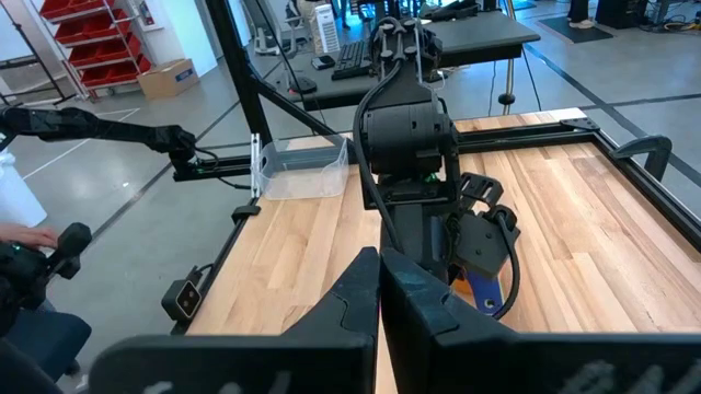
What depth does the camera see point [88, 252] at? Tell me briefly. Looks like 2.29 m.
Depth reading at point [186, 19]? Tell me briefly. Its depth is about 5.30 m.
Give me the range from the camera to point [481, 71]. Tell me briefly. Close to 3.74 m.
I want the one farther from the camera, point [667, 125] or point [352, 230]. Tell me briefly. It would be point [667, 125].
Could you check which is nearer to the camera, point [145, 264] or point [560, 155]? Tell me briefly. Going with point [560, 155].
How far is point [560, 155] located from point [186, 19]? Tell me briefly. It's about 5.99 m.
